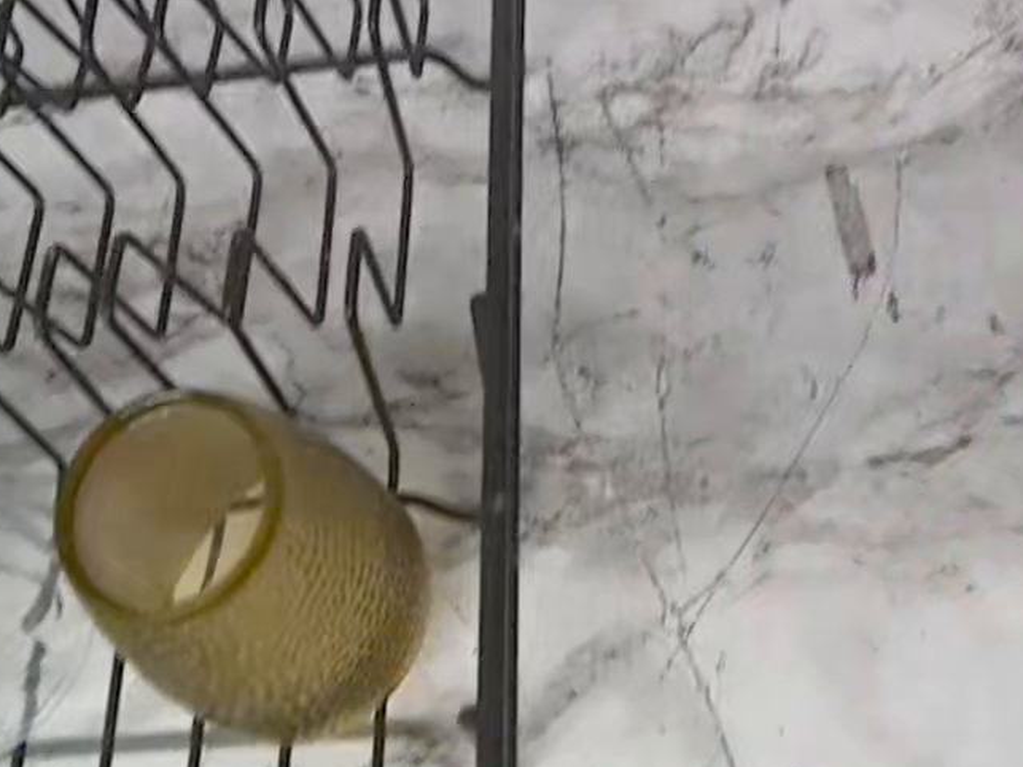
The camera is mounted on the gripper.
Question: what is distance of the dish rack to the camera
Use a full sentence.
Answer: From where the picture was taken, the dish rack is about 41.2 centimetres away.

Question: Determine the length of the amber tumbler. Tell me briefly.
Answer: End to end, the amber tumbler spans about 9.1 centimetres.

Question: Distance from the dish rack at (64, 132) to the amber tumbler at (244, 564)? Use a full sentence.
Answer: Measured point to point, the amber tumbler at (244, 564) and the dish rack at (64, 132) are 27.6 centimetres apart.

